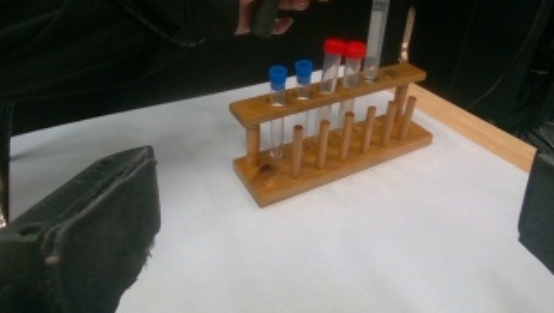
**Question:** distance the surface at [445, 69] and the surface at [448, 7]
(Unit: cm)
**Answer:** 24.7 cm

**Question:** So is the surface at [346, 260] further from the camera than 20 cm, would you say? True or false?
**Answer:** true

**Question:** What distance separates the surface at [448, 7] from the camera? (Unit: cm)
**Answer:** 134.7 cm

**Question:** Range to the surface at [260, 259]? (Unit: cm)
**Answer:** 32.0 cm

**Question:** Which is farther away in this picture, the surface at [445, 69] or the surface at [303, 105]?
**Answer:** the surface at [445, 69]

